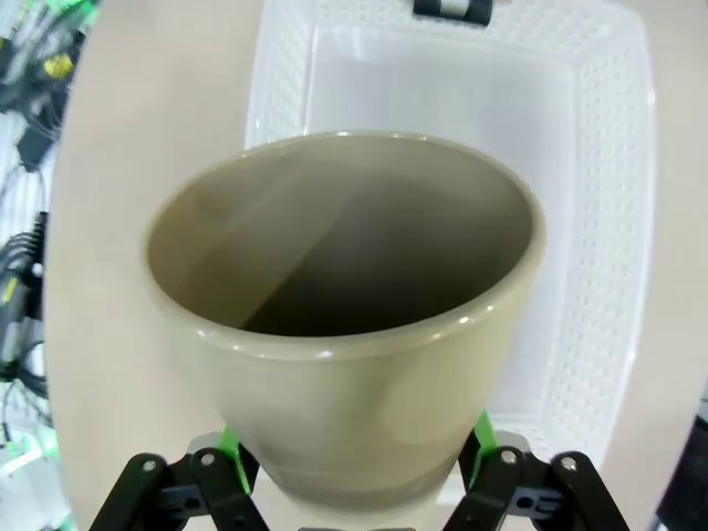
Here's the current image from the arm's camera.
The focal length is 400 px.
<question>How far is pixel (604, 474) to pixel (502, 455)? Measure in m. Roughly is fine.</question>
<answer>about 0.27 metres</answer>
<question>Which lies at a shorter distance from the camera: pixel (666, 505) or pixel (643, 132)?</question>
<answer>pixel (643, 132)</answer>
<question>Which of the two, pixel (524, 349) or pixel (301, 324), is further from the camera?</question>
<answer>pixel (524, 349)</answer>
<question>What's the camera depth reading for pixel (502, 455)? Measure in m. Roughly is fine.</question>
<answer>about 0.09 metres</answer>
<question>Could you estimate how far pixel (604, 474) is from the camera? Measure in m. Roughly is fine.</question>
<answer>about 0.26 metres</answer>
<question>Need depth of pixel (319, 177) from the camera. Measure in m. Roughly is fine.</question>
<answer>about 0.12 metres</answer>
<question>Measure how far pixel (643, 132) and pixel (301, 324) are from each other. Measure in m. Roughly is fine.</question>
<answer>about 0.20 metres</answer>
